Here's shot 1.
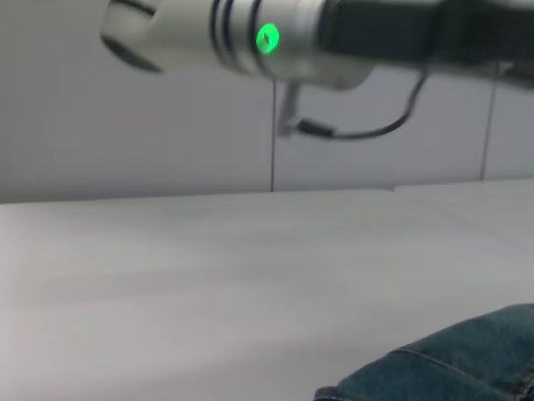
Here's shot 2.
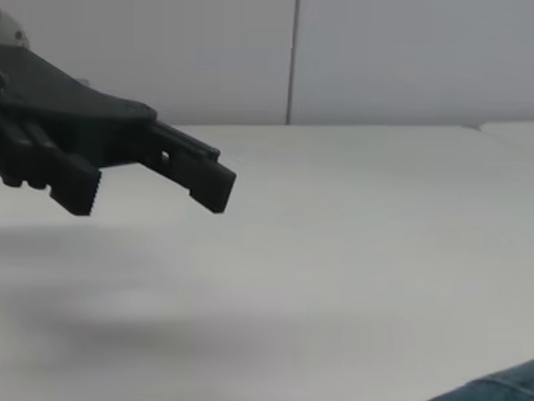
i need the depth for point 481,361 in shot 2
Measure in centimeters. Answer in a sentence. From the look of it, point 481,361 in shot 2 is 47 cm from the camera.
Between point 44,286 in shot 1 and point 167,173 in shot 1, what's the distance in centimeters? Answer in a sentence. Point 44,286 in shot 1 and point 167,173 in shot 1 are 32 cm apart.
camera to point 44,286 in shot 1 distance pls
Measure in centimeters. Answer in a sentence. Measured from the camera, point 44,286 in shot 1 is 51 cm away.
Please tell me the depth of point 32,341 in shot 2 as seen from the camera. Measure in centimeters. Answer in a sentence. From the look of it, point 32,341 in shot 2 is 45 cm from the camera.
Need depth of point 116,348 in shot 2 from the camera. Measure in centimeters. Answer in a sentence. Point 116,348 in shot 2 has a depth from the camera of 45 cm.
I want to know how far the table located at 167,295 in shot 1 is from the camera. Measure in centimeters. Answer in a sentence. The estimated depth of the table located at 167,295 in shot 1 from the camera is 50 cm.
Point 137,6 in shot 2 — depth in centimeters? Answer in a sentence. Along the camera's viewing axis, point 137,6 in shot 2 is 80 cm out.
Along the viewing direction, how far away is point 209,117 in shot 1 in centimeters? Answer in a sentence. The distance from the camera to point 209,117 in shot 1 is 79 cm.
